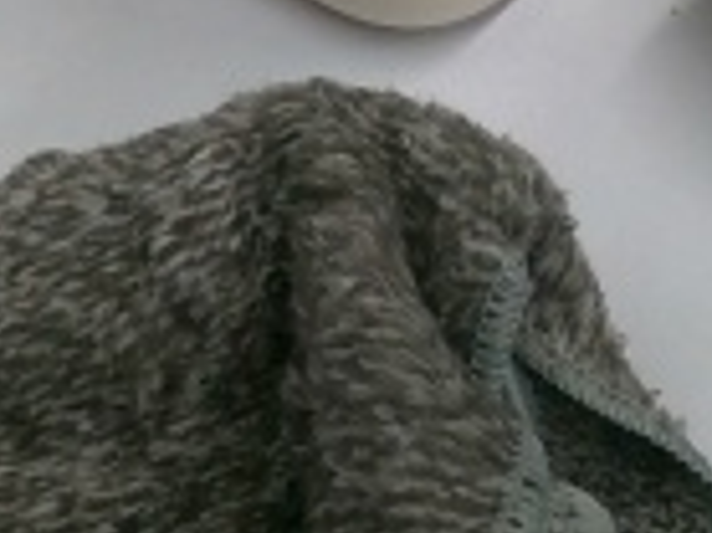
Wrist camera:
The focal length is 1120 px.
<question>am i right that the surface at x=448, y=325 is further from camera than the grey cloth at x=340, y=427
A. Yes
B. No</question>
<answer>A.</answer>
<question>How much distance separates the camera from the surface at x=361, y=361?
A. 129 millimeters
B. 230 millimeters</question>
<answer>A.</answer>
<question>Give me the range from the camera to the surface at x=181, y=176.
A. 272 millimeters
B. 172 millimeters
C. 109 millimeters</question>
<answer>B.</answer>
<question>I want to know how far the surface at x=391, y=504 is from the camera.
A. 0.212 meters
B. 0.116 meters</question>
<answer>B.</answer>
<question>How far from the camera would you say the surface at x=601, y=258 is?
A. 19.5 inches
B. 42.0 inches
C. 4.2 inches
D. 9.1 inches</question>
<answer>D.</answer>
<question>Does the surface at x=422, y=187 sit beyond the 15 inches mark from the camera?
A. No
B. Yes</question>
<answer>A.</answer>
